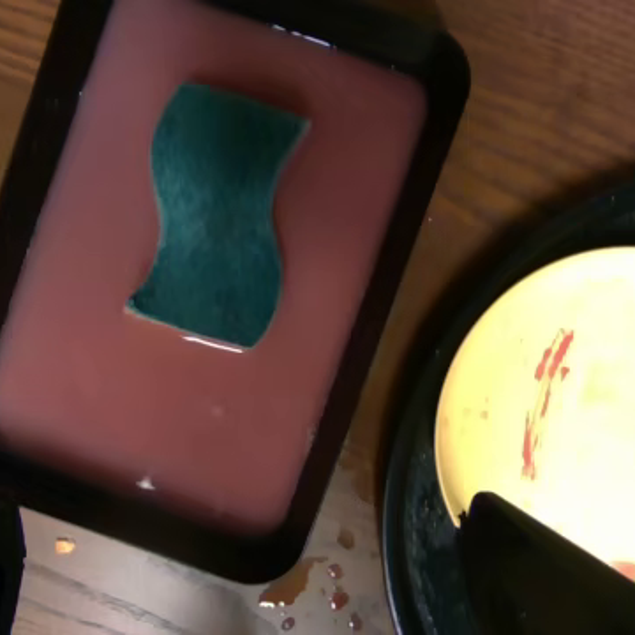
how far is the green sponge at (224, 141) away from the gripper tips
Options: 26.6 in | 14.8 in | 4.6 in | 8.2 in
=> 8.2 in
